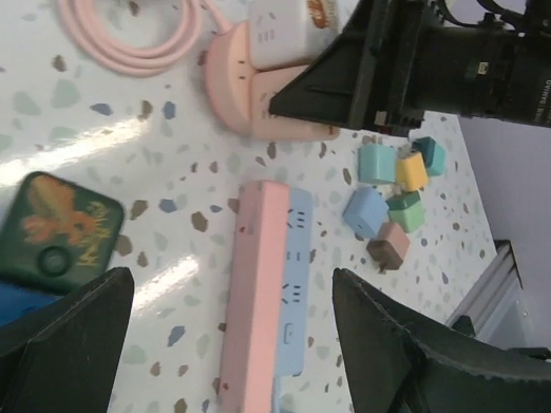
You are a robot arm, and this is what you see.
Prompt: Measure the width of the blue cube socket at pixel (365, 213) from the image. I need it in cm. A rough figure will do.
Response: 5 centimeters

